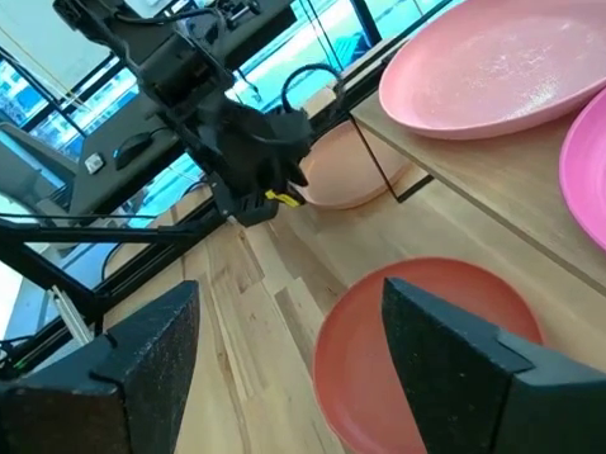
What move in the gripper's own frame would carry the fingertips to the pink plate seen at x=507, y=62, in centimeters? Roughly is fine. Just the number. Positive means left and up and forward.
=> (-21, 6, 28)
